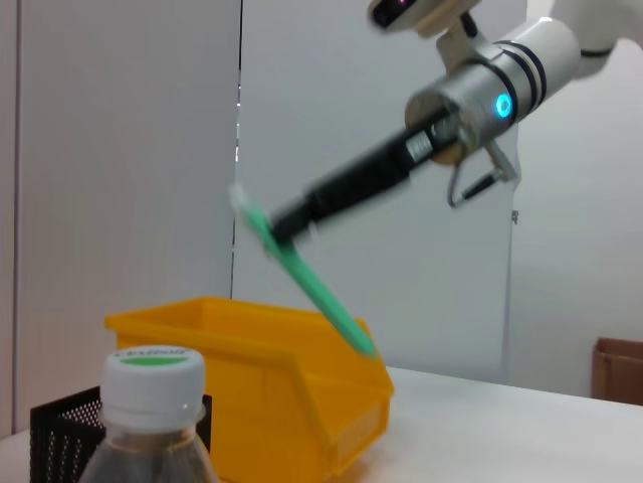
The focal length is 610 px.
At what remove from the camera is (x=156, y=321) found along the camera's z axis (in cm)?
57.4

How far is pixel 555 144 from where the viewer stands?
8.723 ft

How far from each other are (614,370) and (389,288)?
1.99 meters

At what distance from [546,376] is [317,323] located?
2463 millimetres

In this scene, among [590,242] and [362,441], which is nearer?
[362,441]

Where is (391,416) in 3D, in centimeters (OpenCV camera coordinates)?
(8.2, 18.5, 66.2)

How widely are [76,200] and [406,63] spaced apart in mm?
475

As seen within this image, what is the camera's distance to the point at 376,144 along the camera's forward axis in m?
0.87

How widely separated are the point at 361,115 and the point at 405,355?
1.148 feet

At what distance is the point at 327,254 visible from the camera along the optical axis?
0.90 metres

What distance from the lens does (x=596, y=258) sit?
8.718 ft

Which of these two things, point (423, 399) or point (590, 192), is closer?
point (423, 399)

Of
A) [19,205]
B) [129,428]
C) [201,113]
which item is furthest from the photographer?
[201,113]

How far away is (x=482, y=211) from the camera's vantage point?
0.84 m

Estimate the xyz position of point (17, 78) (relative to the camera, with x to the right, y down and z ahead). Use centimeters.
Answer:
(-26.1, -14.5, 54.3)

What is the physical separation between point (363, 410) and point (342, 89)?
1.693ft

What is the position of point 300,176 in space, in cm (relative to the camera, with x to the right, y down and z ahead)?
(-2.0, -10.0, 90.4)

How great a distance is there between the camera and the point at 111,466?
0.628 ft

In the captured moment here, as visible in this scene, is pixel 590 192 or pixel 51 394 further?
pixel 590 192

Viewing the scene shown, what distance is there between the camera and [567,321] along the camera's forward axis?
2714 mm

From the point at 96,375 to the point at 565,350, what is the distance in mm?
2475

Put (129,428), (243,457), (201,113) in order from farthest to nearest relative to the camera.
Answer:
(201,113) → (243,457) → (129,428)

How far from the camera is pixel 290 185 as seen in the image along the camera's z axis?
0.91 metres
